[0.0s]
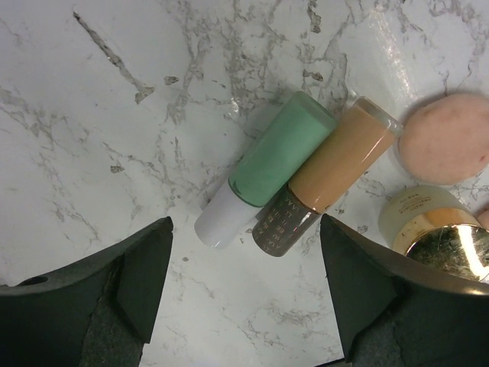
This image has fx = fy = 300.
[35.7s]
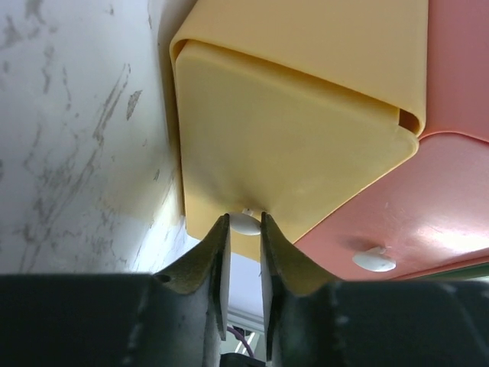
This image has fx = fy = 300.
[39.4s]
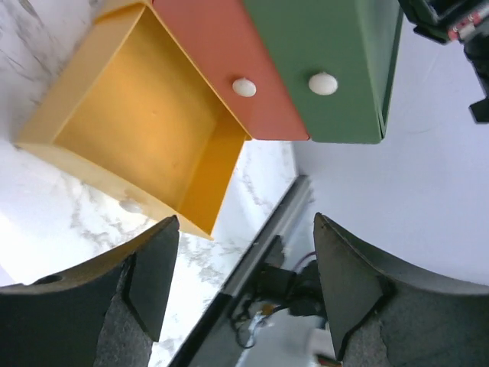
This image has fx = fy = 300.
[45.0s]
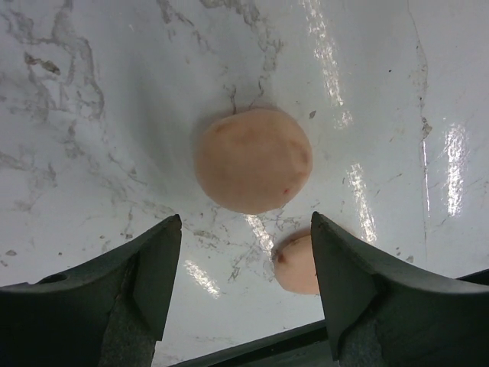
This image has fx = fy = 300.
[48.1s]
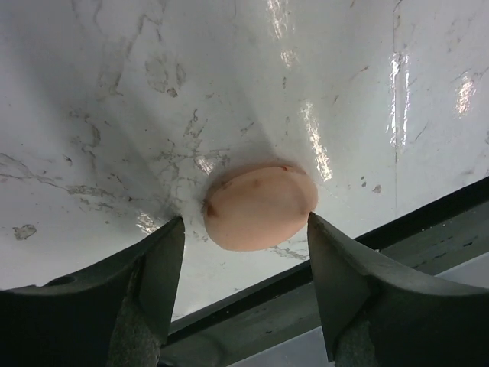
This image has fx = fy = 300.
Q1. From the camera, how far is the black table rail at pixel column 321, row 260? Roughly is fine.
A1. 120 millimeters

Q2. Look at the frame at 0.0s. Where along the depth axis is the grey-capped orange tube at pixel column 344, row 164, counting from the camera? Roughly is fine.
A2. 177 millimeters

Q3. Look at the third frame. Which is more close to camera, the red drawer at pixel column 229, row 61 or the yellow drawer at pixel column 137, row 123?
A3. the red drawer

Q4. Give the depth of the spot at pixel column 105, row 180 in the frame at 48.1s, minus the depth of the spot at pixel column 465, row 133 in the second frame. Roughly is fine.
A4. 41 millimeters

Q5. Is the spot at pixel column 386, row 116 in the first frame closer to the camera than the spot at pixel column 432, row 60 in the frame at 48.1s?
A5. no

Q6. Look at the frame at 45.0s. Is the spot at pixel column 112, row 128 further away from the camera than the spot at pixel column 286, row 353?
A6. no

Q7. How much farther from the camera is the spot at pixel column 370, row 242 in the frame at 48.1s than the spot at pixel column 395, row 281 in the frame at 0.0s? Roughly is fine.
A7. 158 millimeters

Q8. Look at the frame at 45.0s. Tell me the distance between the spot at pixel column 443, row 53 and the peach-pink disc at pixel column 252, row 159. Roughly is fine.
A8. 98 millimeters

